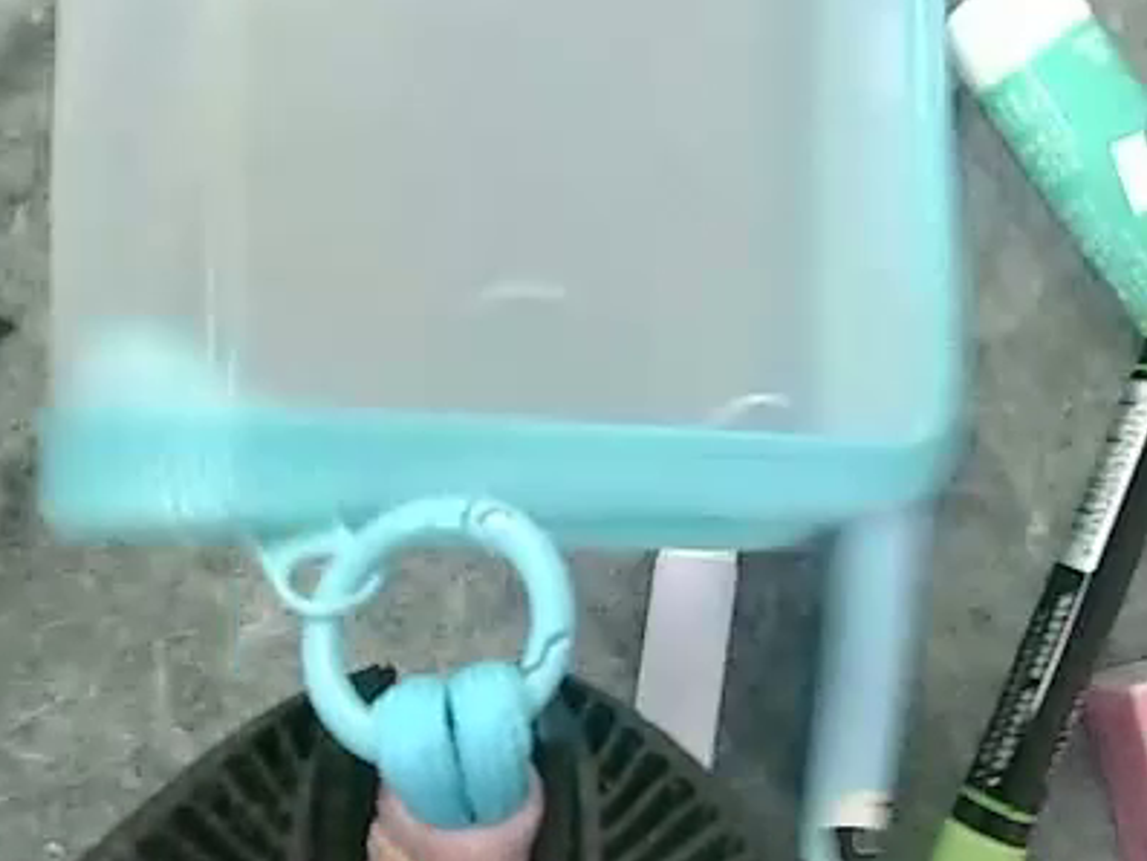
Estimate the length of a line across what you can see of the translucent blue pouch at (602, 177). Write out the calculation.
Physical span ≈ 13.4 cm
Edge pixels: (53, 177), (951, 177)
Span in the image = 951 − 53 = 898 px
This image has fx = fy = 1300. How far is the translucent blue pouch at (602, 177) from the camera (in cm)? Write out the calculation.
Distance from the camera = focal length × physical span ÷ span in the image = 1300 × 13.4 ÷ 898 = 19.4 cm
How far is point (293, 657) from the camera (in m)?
0.191
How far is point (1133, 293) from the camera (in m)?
0.192
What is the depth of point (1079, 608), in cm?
19.0
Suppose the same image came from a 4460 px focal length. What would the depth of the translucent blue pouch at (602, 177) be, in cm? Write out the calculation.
Distance from the camera = focal length × physical span ÷ span in the image = 4460 × 13.4 ÷ 898 = 66.6 cm
